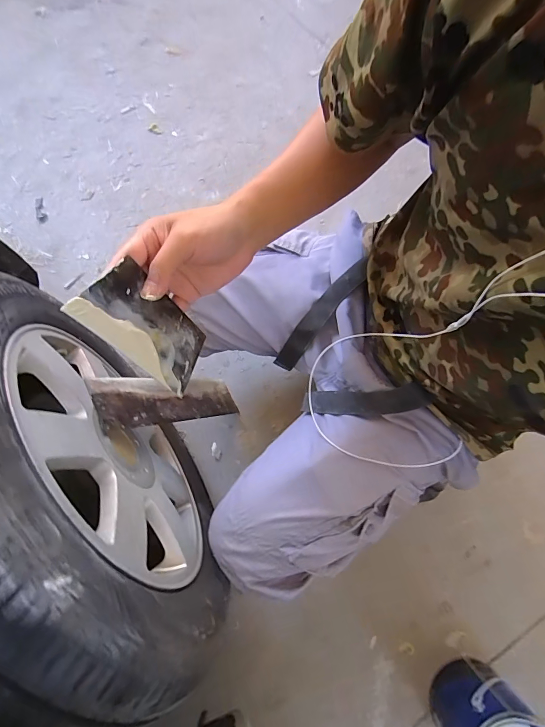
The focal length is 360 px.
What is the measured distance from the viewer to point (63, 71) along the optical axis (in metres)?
1.06

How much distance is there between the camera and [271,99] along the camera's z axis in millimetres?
1009

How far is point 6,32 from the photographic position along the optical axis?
109.5 cm

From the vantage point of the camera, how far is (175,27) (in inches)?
45.37

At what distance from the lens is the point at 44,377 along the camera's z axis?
0.46 metres

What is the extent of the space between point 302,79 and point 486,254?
3.414ft

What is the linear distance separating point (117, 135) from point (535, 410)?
1.18m

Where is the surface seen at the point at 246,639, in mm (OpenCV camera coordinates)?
(-50, 533, 701)

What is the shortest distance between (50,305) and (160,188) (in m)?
0.58

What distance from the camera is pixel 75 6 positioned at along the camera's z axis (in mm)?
1142

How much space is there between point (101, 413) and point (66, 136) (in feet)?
2.96

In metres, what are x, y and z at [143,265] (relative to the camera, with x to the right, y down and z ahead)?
(-0.114, -0.087, 0.322)

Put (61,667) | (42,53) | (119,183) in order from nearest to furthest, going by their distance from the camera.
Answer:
(61,667), (119,183), (42,53)

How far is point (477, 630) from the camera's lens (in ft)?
2.30

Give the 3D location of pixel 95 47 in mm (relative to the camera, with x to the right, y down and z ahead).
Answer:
(-534, -954, 1096)

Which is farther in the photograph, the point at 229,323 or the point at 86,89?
the point at 86,89

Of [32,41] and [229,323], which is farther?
[32,41]

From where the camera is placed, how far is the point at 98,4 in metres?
1.14

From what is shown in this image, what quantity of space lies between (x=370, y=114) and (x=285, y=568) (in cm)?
54.0

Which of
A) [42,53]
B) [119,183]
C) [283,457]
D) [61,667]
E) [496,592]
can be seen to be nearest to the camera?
[61,667]

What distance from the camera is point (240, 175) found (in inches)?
37.96

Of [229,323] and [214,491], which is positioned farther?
[214,491]

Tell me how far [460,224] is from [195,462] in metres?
0.68
